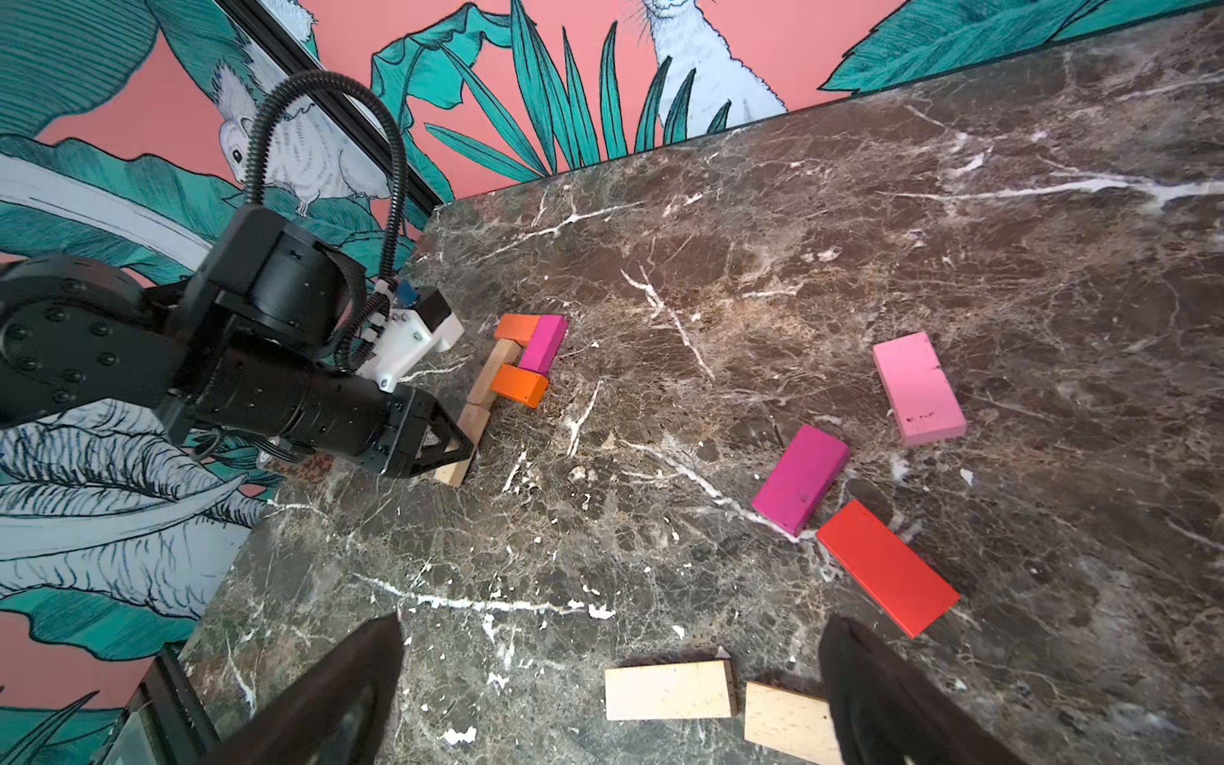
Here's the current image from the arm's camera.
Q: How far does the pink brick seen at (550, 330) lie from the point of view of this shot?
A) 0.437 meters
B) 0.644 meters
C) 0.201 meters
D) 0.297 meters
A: A) 0.437 meters
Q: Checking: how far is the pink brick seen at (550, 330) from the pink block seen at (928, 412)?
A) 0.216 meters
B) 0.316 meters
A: B) 0.316 meters
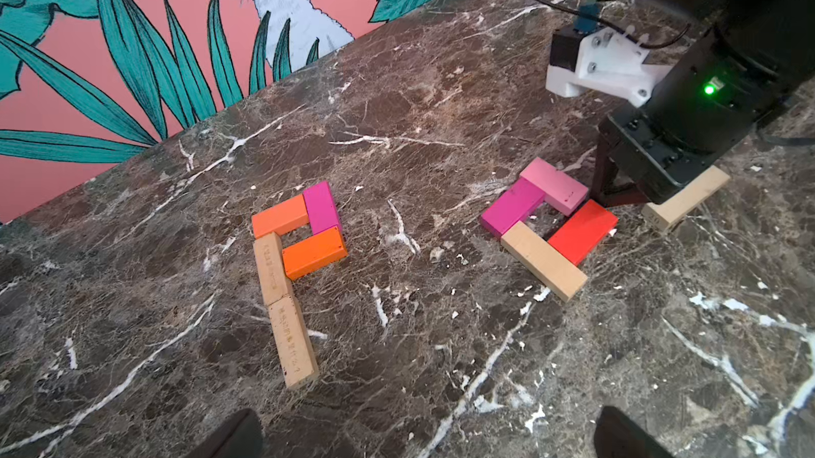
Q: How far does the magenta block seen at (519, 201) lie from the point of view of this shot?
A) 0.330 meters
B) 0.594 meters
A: A) 0.330 meters
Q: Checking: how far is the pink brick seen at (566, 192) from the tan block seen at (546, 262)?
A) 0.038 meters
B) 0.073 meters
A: B) 0.073 meters
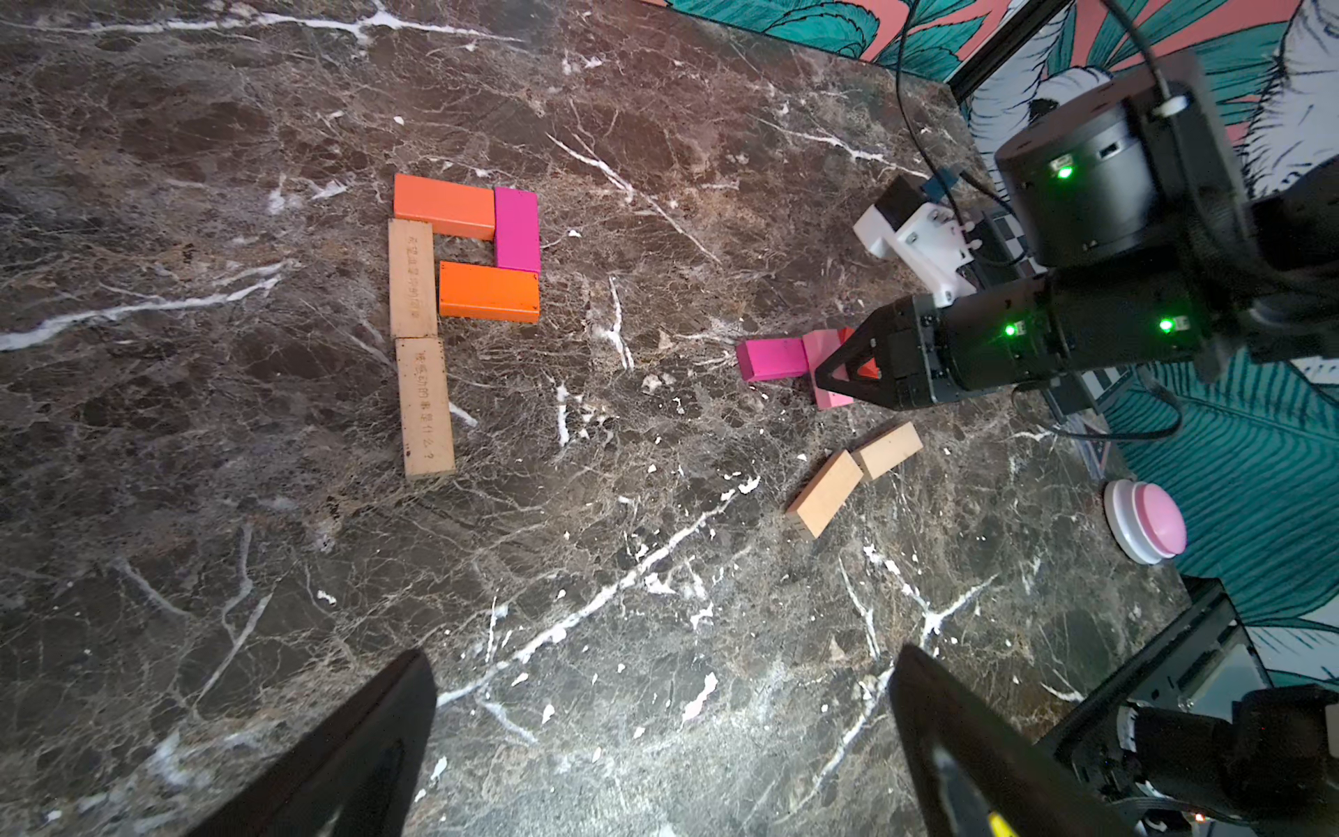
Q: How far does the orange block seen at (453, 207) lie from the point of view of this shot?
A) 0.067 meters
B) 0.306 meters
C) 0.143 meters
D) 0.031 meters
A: B) 0.306 meters
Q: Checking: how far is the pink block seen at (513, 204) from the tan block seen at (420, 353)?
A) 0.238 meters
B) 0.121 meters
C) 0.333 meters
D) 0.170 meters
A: B) 0.121 meters
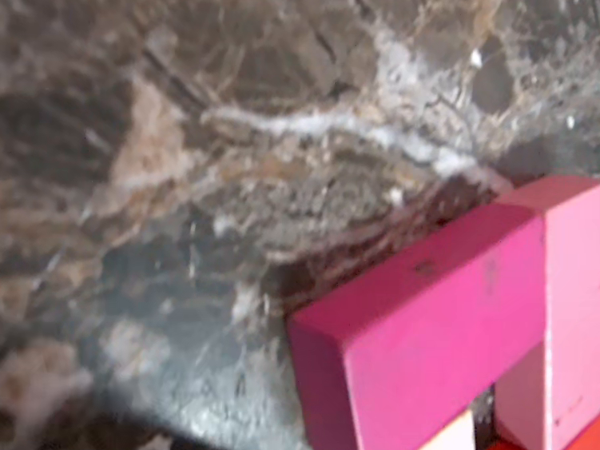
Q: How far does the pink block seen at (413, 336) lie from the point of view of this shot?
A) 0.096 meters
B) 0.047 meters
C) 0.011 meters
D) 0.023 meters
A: A) 0.096 meters
